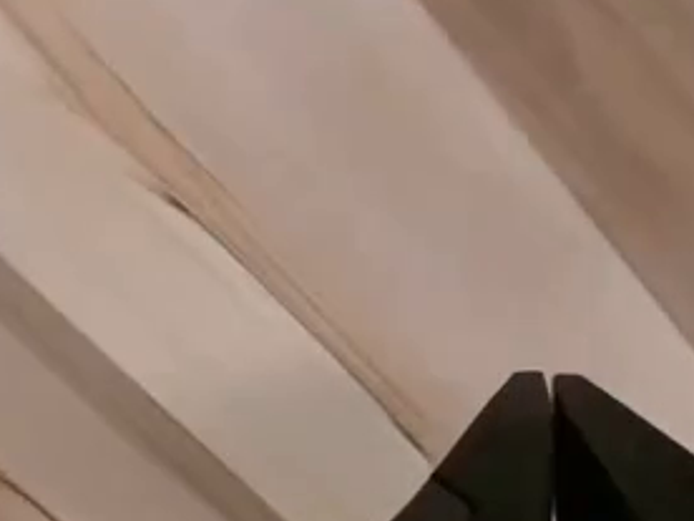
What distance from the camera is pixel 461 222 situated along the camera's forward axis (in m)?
0.130

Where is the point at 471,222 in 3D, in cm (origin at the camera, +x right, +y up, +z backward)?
(2.0, 0.6, -13.0)

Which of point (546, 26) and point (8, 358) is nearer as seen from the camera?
point (546, 26)

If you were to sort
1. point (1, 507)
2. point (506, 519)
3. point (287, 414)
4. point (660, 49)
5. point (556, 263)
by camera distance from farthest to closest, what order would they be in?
1. point (1, 507)
2. point (287, 414)
3. point (556, 263)
4. point (660, 49)
5. point (506, 519)

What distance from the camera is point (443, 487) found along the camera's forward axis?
7.1 centimetres

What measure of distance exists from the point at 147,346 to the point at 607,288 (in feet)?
0.286

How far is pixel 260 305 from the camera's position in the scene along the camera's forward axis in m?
0.150

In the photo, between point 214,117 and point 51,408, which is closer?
point 214,117

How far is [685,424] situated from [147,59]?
0.357 feet

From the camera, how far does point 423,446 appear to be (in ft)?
0.513

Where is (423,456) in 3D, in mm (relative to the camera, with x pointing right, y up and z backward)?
(15, -38, -157)

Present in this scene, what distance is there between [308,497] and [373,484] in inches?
0.59

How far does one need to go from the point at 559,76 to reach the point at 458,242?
3.2 cm

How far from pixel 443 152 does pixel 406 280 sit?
25 mm

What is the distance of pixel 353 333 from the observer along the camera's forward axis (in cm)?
14.7

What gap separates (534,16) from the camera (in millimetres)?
112

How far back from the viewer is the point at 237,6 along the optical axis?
0.124 m

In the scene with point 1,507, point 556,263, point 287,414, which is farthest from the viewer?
point 1,507

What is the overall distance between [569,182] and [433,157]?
0.85 inches

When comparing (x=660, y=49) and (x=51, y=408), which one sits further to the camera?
(x=51, y=408)

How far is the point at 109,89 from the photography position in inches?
5.39

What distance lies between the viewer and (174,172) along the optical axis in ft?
0.463

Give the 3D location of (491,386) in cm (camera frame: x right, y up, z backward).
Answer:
(2.6, -2.3, -14.5)
